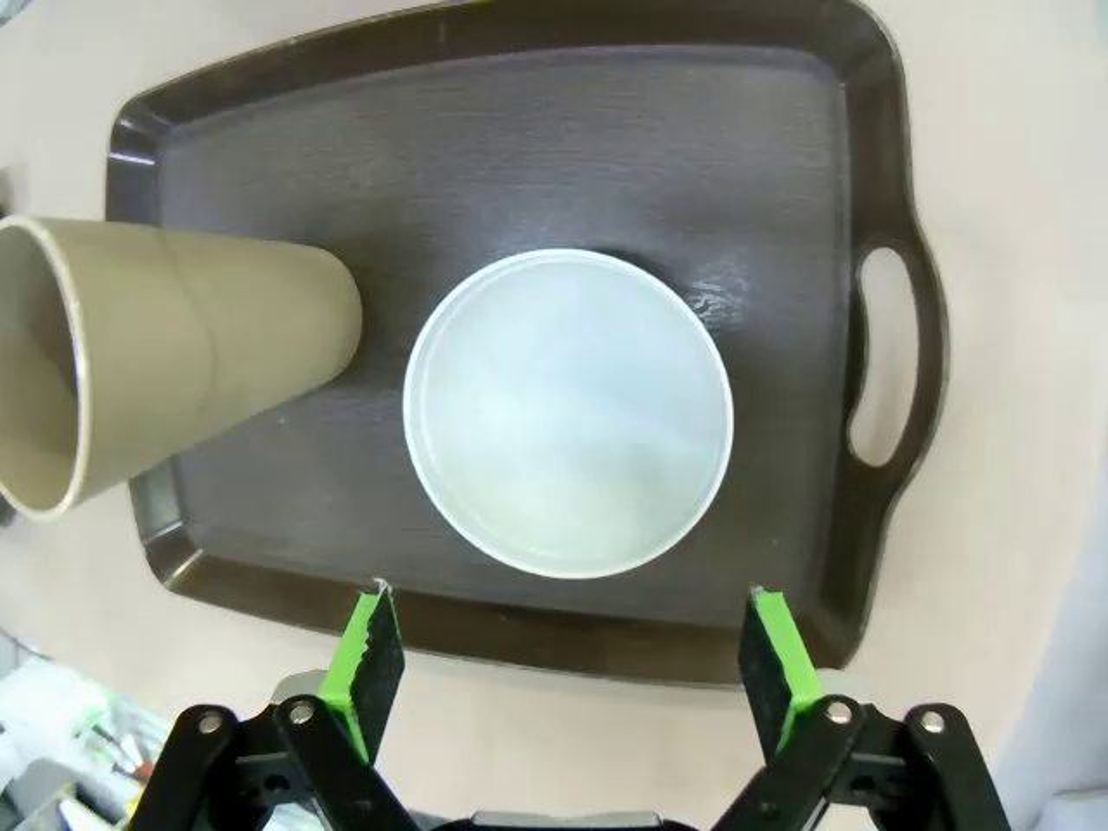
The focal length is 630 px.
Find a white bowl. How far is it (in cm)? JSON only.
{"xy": [568, 412], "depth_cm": 25.9}
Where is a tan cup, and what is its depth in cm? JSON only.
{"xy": [173, 364], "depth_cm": 15.1}
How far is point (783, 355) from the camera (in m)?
0.24
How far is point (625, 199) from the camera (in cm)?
23.5
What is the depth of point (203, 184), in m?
0.28
